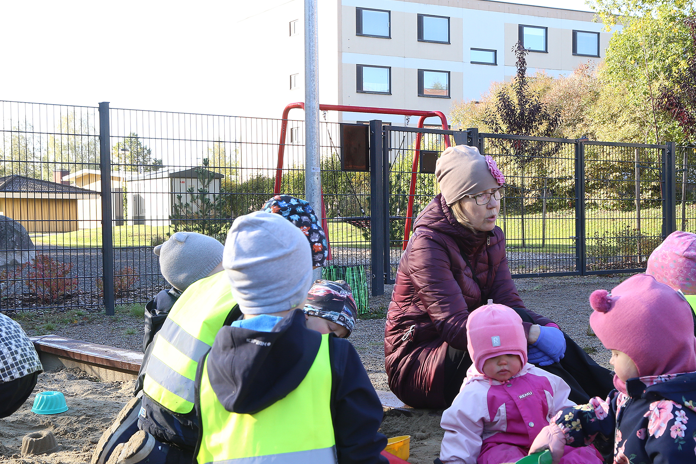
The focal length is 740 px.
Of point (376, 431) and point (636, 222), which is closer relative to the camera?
point (376, 431)

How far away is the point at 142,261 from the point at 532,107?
17.7 meters

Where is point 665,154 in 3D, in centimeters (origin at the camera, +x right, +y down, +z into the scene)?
(586, -143, 1344)

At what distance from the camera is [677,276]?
10.4 feet

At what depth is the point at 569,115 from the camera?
34.3 m

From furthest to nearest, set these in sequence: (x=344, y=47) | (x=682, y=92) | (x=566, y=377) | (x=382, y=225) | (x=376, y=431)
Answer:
(x=344, y=47), (x=682, y=92), (x=382, y=225), (x=566, y=377), (x=376, y=431)

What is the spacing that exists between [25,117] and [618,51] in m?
24.2

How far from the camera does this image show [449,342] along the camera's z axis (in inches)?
148

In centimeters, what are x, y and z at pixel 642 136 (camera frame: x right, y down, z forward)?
(1161, -374, 2869)

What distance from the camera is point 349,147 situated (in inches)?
394

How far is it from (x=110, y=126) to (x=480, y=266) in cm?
614

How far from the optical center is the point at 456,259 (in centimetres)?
408

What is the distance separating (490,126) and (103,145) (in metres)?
23.5

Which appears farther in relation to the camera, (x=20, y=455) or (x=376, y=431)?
(x=20, y=455)

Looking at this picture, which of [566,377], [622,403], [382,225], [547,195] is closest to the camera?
[622,403]

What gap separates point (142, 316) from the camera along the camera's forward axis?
8.76 m

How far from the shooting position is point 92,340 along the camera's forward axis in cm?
709

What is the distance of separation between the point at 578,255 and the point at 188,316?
426 inches

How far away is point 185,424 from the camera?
2938 millimetres

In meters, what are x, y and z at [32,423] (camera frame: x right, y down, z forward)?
(-1.78, 1.09, 4.26)

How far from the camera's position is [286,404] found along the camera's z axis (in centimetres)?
190

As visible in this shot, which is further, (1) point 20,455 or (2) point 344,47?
(2) point 344,47

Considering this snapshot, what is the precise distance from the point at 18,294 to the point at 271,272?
8.29 meters
